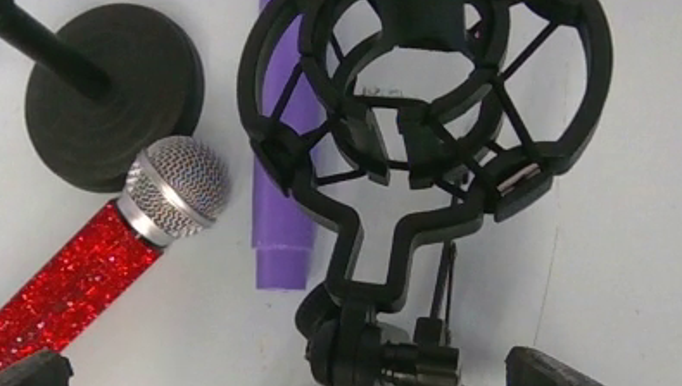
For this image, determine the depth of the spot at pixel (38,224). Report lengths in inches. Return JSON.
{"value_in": 16.7}
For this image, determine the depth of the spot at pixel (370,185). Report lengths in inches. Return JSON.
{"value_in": 15.0}
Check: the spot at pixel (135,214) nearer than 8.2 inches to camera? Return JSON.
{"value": false}
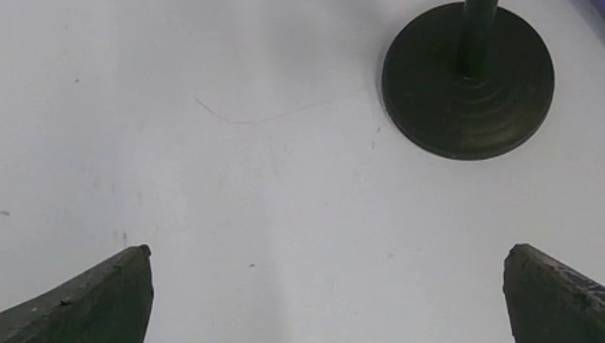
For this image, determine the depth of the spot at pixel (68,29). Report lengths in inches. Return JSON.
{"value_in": 18.0}
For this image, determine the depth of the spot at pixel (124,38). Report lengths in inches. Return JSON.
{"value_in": 17.5}
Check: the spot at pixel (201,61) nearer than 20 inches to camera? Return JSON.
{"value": true}
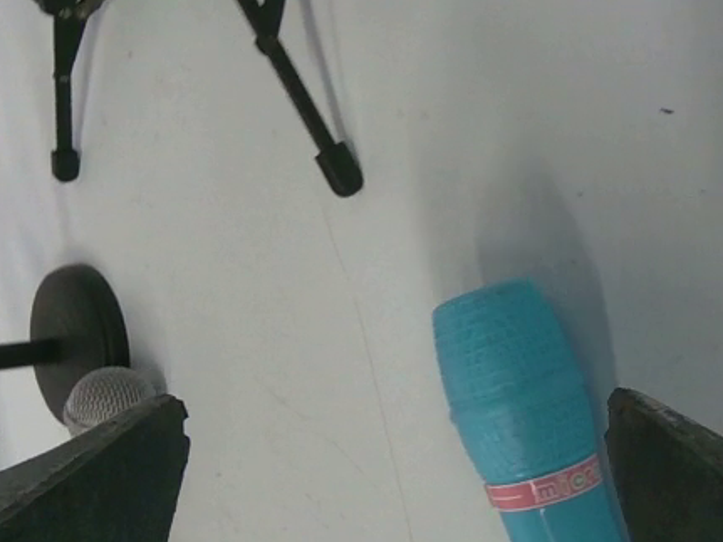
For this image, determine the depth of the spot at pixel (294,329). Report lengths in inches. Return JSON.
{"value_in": 13.6}
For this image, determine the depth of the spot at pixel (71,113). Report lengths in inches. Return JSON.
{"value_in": 18.3}
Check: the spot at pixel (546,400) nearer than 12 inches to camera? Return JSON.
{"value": true}
